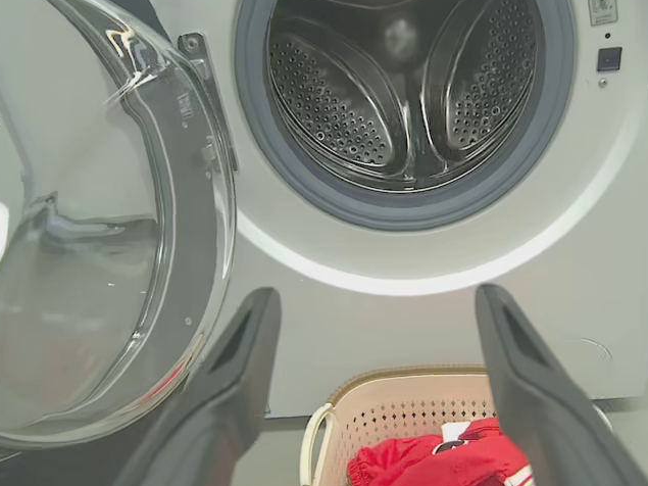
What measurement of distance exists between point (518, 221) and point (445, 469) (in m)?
0.273

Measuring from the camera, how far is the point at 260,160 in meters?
0.552

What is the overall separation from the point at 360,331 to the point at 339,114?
0.877ft

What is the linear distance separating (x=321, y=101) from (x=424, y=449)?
41.4cm

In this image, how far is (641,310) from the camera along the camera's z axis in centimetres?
56.2

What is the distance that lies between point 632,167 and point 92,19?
0.492m

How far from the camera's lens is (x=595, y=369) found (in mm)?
616

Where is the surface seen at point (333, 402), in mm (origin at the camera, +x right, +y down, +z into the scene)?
(12, 184, 572)

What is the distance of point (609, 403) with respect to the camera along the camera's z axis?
69.1 cm

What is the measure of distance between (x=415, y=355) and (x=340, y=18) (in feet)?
1.364

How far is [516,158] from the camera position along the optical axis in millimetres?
508

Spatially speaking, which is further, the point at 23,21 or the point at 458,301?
the point at 458,301

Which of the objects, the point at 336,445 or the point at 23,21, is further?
the point at 336,445

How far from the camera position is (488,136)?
0.505m

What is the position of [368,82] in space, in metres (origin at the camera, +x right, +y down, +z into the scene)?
(0.054, -0.187, 0.582)

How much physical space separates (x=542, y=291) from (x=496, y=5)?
32.3 cm

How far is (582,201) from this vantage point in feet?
1.662

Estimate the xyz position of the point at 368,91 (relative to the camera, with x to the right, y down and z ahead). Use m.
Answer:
(0.054, -0.176, 0.582)

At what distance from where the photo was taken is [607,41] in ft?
1.452

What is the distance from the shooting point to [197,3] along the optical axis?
1.578 feet
